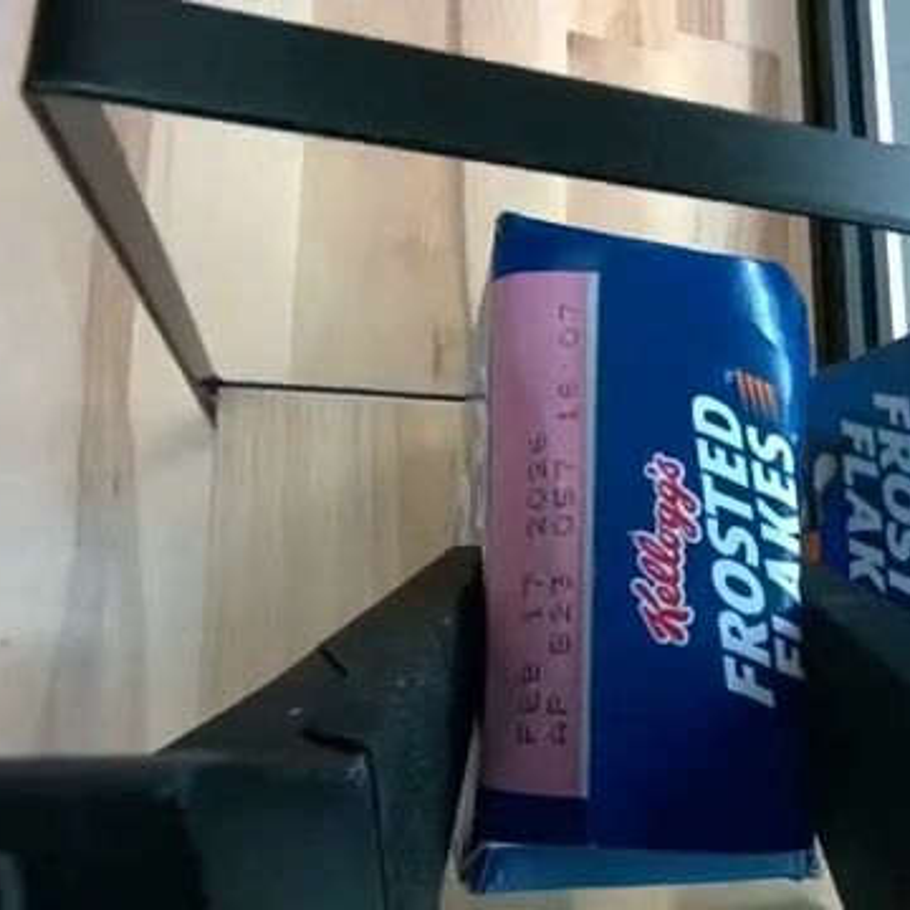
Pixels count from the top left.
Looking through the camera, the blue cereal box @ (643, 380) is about 9.2 cm away.
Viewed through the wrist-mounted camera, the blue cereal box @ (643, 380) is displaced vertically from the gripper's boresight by 3.1 cm up.
